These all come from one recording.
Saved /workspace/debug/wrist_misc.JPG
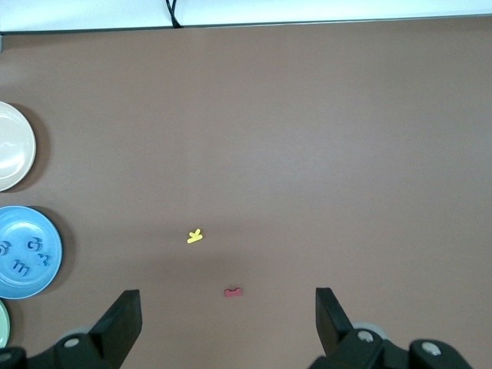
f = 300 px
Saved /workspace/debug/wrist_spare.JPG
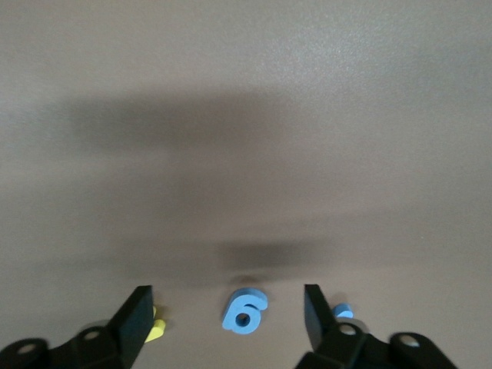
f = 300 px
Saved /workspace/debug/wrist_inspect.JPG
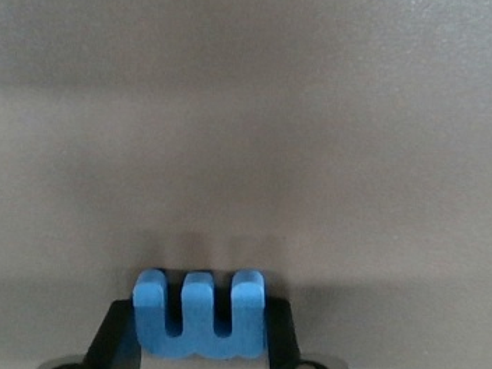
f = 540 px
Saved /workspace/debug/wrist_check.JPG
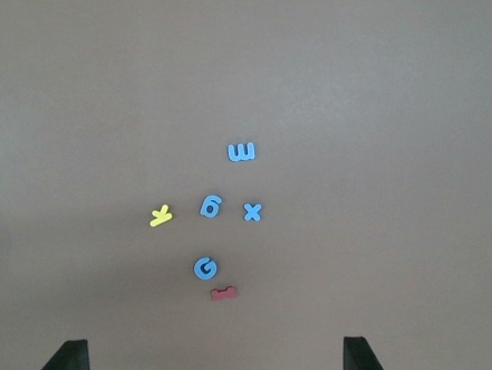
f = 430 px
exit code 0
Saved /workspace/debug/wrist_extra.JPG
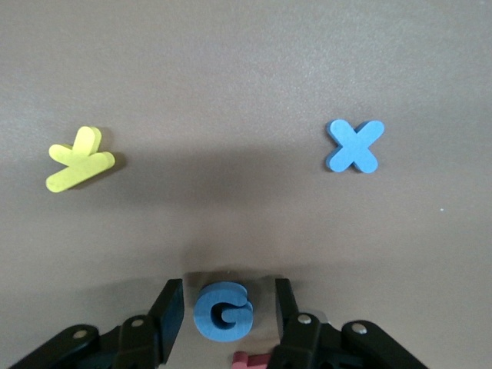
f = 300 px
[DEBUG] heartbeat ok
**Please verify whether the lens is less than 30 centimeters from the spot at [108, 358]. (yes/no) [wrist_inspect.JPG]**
Yes

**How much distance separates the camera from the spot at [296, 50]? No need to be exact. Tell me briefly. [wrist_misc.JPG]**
The spot at [296, 50] sits about 64 centimeters away.

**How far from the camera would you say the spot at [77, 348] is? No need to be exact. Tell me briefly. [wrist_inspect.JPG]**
Approximately 17 centimeters.

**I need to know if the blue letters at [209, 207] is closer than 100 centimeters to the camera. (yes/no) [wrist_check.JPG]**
Yes

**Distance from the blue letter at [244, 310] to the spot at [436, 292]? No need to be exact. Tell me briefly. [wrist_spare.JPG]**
Somewhere around 13 centimeters.

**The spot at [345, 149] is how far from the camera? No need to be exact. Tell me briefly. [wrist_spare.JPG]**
Its depth is about 17 centimeters.

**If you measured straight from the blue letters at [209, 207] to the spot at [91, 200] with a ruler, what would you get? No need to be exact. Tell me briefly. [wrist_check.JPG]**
~17 centimeters

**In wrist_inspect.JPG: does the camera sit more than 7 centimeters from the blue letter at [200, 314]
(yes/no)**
Yes

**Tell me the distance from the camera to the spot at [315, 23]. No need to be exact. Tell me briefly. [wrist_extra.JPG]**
It's about 13 centimeters away.

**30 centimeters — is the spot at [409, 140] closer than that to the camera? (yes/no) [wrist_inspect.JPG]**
Yes

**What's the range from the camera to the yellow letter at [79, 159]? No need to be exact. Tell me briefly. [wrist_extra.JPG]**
Approximately 14 centimeters.

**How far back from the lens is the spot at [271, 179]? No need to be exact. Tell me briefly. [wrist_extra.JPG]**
Somewhere near 15 centimeters.

